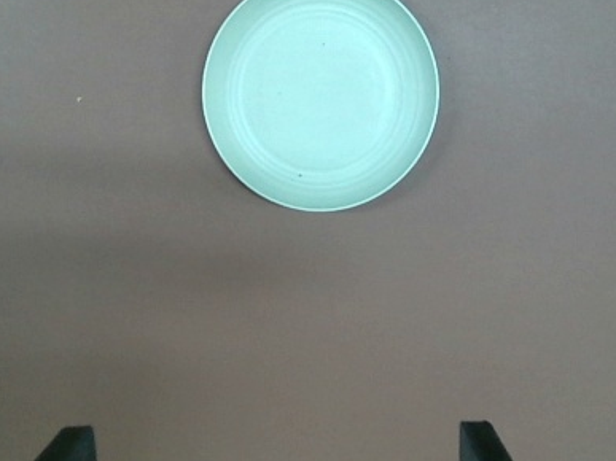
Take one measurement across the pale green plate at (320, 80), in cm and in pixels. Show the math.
True span ~ 22.5 cm
Edges: (202, 91), (438, 91)
Apparent span = 438 - 202 = 236 px
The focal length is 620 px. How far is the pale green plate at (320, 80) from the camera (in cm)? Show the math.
Distance = focal length * true span / apparent span = 620 * 22.5 / 236 = 59.1 cm
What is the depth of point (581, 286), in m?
0.634
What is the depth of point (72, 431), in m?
0.145
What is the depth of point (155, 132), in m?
0.615
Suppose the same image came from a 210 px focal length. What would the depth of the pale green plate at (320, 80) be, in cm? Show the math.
Distance = focal length * true span / apparent span = 210 * 22.5 / 236 = 20.0 cm
